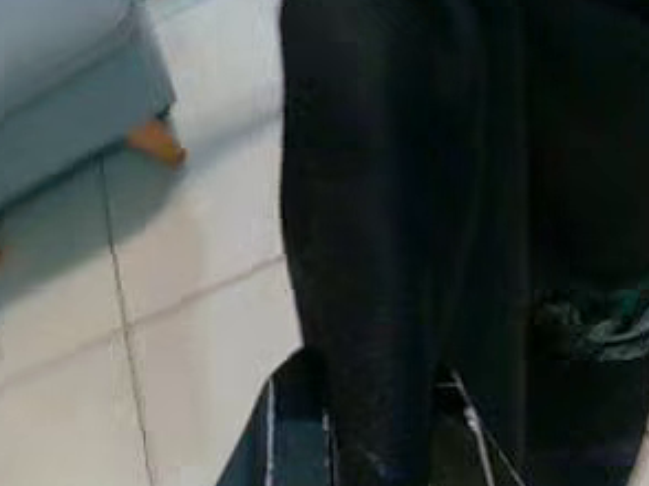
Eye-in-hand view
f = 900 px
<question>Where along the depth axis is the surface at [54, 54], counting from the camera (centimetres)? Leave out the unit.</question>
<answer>101</answer>
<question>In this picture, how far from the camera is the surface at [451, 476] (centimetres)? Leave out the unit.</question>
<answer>8</answer>
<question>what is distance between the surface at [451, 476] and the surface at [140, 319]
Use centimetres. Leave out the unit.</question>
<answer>114</answer>
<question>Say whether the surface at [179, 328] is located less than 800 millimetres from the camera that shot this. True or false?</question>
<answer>False</answer>
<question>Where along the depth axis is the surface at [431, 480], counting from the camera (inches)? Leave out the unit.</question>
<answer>3</answer>
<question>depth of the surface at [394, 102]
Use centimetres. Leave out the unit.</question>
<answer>9</answer>
